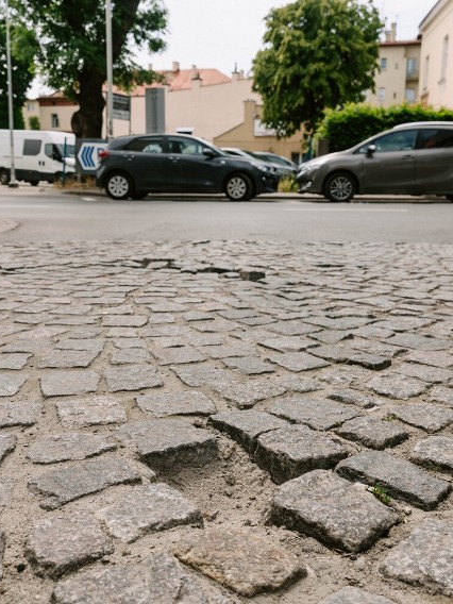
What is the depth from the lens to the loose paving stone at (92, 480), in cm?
195.7
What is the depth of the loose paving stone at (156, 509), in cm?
177.9
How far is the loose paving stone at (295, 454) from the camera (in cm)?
214.5
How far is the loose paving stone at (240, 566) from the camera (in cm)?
157.0
